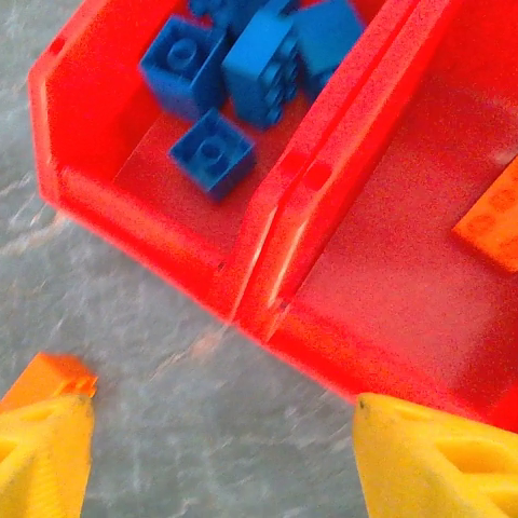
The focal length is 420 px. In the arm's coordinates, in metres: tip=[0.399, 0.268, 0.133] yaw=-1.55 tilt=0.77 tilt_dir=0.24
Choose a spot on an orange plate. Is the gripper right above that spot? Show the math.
Orange plate: pixel (515, 205)
Where the gripper would land: (272, 396)
Error right in the image ~ 0.113 m
Error up in the image ~ 0.082 m
Image right, in the arm's axes = (cos(yaw), sin(yaw)) = (cos(-1.55), sin(-1.55)) = (0.021, -1.000)
Image up, in the arm's axes = (-sin(yaw), cos(yaw)) = (1.000, 0.021)
Move = error right * image right + error up * image up = 0.113 * (0.021, -1.000) + 0.082 * (1.000, 0.021) = (0.084, -0.111) m
Target = tip + move = (0.399, 0.268) + (0.084, -0.111) = (0.483, 0.157) m
Distance to move = sqrt(0.084**2 + (-0.111)**2) = 0.139 m
Lined up (within 0.02 m)? 0.139 >= 0.02, so no
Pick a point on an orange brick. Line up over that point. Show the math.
Orange brick: pixel (51, 380)
Where the gripper would land: (272, 396)
Error right in the image ~ -0.095 m
Error up in the image ~ 0.007 m
Image right, in the arm's axes = (cos(yaw), sin(yaw)) = (cos(-1.55), sin(-1.55)) = (0.021, -1.000)
Image up, in the arm's axes = (-sin(yaw), cos(yaw)) = (1.000, 0.021)
Move = error right * image right + error up * image up = -0.095 * (0.021, -1.000) + 0.007 * (1.000, 0.021) = (0.005, 0.095) m
Target = tip + move = (0.399, 0.268) + (0.005, 0.095) = (0.404, 0.363) m
Distance to move = sqrt(0.005**2 + 0.095**2) = 0.095 m
Lined up before the move (within 0.02 m)? 0.095 >= 0.02, so no
